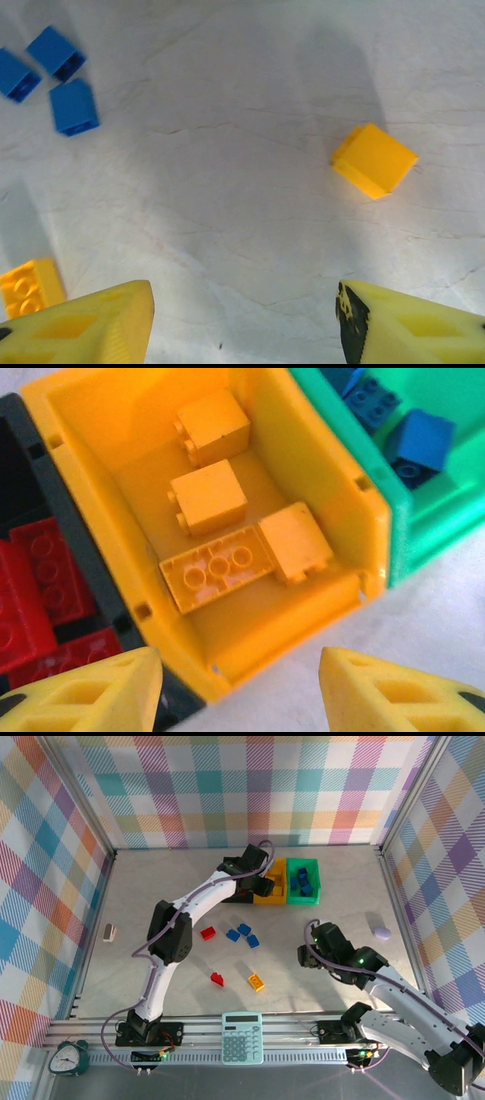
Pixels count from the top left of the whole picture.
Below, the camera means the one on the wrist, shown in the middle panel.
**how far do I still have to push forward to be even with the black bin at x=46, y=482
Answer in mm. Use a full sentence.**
In the gripper's forward direction, the gap from the tips to the black bin at x=46, y=482 measures 65 mm.

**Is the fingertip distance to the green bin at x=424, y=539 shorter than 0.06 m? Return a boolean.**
false

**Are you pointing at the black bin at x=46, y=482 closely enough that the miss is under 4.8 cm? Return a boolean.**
false

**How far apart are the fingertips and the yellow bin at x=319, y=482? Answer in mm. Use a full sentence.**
The yellow bin at x=319, y=482 lies roughly 107 mm from the fingertips.

